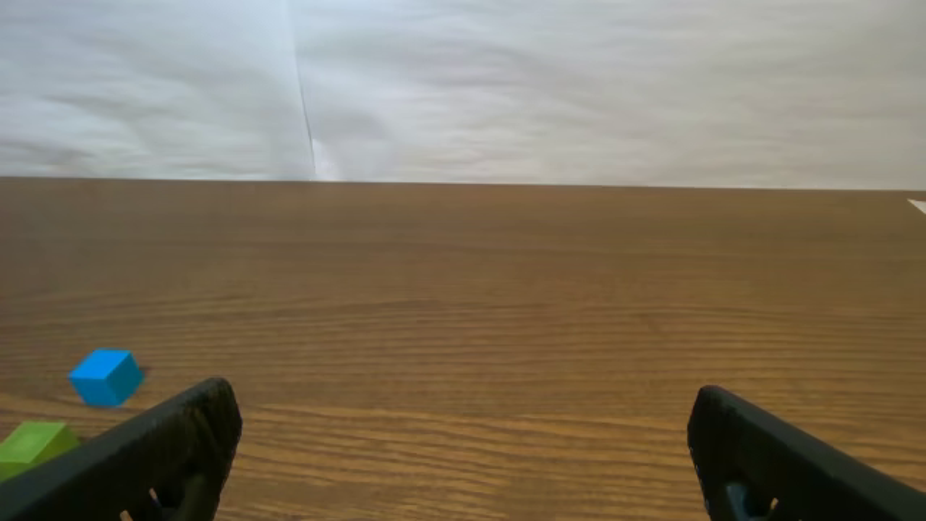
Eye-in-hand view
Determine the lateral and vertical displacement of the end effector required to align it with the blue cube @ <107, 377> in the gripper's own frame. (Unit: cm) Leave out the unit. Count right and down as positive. [-23.7, 13.9]
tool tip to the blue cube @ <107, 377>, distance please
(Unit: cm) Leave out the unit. 31.9
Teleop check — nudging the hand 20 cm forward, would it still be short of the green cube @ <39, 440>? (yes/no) No
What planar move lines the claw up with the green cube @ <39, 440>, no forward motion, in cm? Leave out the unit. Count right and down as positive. [-24.1, 14.0]
